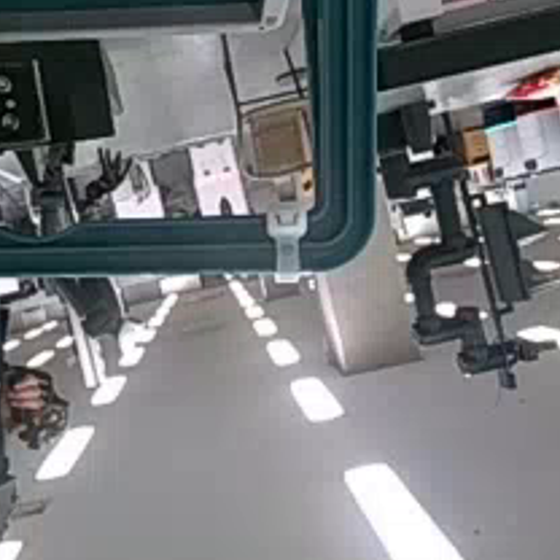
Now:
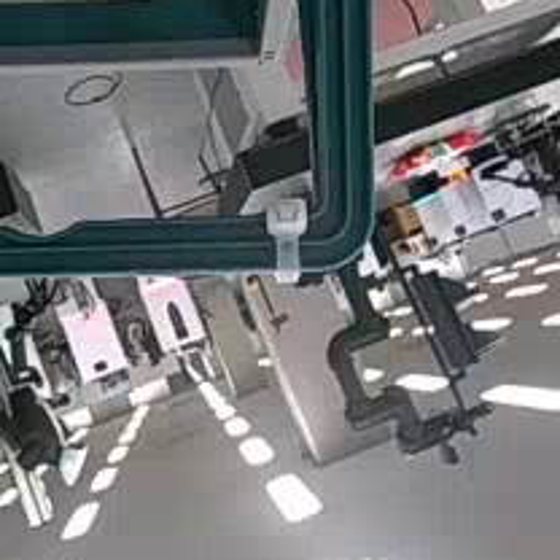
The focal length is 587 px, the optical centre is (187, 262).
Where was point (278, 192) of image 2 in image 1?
[398, 98]
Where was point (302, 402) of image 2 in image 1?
[338, 313]
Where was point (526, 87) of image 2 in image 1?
out of view
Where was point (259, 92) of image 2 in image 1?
out of view
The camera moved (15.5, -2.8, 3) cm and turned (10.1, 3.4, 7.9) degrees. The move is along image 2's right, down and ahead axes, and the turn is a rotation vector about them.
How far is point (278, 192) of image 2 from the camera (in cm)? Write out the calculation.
Same point in image 1: (398, 98)
Lens distortion: small
Without the rotation = (398, 98) rotated by (-10.1, -3.4, -7.9) degrees = (337, 184)
Disparity in x = 337 - 278 = 59 px
Pixels from centre = 337 - 187 = 150 px
Depth = (focal length * move right - pixels from centre * move ahead) / disparity = (587 * 15.5 - 150 * 3) / 59 = (9098.5 - 450) / 59 = 8648.5 / 59 = 146.6 cm
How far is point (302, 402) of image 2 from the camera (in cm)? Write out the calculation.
Same point in image 1: (338, 313)
Lens distortion: small
Without the rotation = (338, 313) rotated by (-10.1, -3.4, -7.9) degrees = (318, 399)
Disparity in x = 318 - 302 = 16 px
Pixels from centre = 318 - 187 = 131 px
Depth = (focal length * move right - pixels from centre * move ahead) / disparity = (587 * 15.5 - 131 * 3) / 16 = (9098.5 - 393) / 16 = 8705.5 / 16 = 544.1 cm
